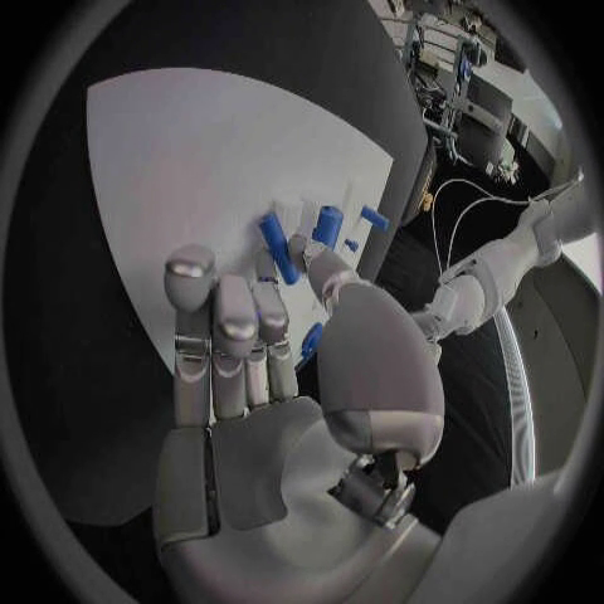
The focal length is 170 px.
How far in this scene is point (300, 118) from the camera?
0.311 feet

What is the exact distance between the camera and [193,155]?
0.066 metres

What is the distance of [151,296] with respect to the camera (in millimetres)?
84

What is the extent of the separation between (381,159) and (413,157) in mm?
264

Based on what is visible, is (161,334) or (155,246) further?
(161,334)

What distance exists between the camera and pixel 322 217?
139mm

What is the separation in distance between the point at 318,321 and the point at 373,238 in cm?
20.7

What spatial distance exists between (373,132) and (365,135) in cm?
1.9

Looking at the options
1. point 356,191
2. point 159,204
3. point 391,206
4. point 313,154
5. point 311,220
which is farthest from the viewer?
point 391,206

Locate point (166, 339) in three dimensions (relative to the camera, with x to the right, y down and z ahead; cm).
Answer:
(-9.9, 2.3, 10.5)

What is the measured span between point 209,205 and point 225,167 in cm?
2.0

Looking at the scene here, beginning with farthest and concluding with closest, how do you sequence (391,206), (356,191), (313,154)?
(391,206), (356,191), (313,154)

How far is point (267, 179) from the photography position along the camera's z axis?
105 mm

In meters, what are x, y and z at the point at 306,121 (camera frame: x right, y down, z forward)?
(0.007, -0.107, 0.099)

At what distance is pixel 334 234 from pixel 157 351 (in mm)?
170

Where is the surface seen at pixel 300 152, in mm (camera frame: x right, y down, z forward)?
(3, -91, 111)

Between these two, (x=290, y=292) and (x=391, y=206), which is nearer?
(x=290, y=292)

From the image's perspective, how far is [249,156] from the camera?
0.088m

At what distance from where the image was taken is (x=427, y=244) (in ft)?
7.497

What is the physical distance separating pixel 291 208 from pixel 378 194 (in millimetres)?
208

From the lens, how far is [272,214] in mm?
116

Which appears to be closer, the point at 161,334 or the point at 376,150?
the point at 161,334

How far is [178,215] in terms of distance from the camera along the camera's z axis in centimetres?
7.6
